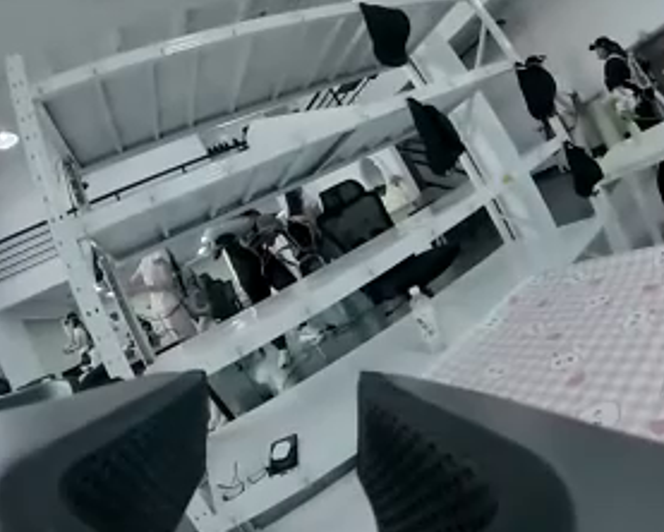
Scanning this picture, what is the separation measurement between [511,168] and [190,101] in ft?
4.171

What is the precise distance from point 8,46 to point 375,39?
185.3 centimetres

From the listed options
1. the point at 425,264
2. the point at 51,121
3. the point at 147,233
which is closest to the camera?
the point at 51,121

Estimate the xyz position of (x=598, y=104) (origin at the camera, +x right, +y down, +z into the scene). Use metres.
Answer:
(3.305, -1.803, 3.690)

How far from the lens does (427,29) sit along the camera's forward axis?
1.654 metres

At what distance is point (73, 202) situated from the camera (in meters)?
1.201

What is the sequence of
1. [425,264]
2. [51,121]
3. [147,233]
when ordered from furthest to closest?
[425,264], [147,233], [51,121]

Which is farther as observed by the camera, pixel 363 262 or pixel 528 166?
pixel 528 166

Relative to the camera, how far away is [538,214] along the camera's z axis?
1953mm

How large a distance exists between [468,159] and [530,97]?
0.607 meters

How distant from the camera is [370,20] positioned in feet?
3.631

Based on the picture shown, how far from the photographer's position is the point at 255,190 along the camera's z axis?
142.8 centimetres

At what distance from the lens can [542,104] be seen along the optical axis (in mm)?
1434

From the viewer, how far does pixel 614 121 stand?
3.628 m

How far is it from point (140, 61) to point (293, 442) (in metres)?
1.153

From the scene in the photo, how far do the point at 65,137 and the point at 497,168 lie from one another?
2092mm

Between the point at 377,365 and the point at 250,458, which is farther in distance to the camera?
the point at 377,365

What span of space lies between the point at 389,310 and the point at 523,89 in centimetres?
144.5

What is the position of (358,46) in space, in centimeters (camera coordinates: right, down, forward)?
(14.8, -101.1, 149.8)

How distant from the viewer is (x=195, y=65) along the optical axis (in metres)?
1.008

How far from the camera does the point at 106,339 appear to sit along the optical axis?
72.1 cm

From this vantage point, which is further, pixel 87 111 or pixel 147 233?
pixel 147 233

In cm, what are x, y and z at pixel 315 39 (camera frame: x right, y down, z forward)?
(-4.7, -89.1, 125.7)
